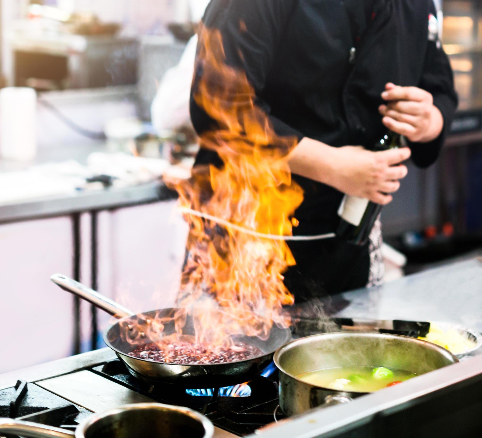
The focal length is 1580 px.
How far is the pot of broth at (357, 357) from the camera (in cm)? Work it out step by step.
Endpoints: (279, 406), (454, 355)
True size ~ 33.9 cm
Apparent size = sqrt((454 - 279)**2 + (406 - 355)**2) = 182 px
Depth = focal length * true size / apparent size = 1580 * 33.9 / 182 = 294.3 cm
